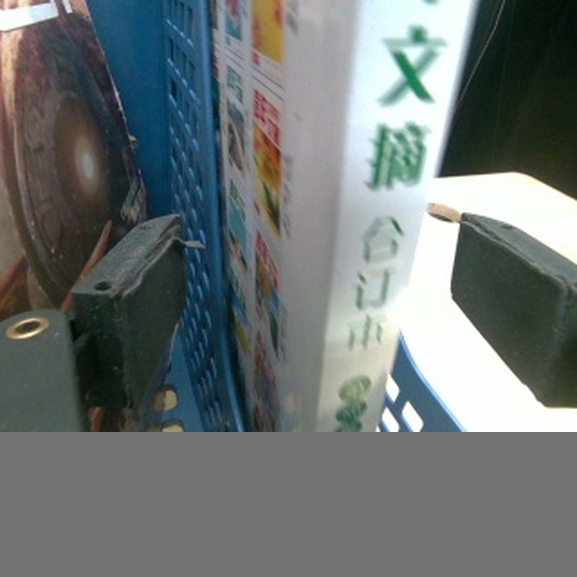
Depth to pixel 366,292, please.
0.055 m.
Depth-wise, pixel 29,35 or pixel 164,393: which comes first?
Pixel 29,35.
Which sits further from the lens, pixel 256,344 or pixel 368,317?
Pixel 256,344.
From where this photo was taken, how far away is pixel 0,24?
0.098 m.
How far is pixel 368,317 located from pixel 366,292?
0.008 m.
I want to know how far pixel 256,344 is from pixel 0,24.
0.113 m.
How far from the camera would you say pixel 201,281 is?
0.184 m.
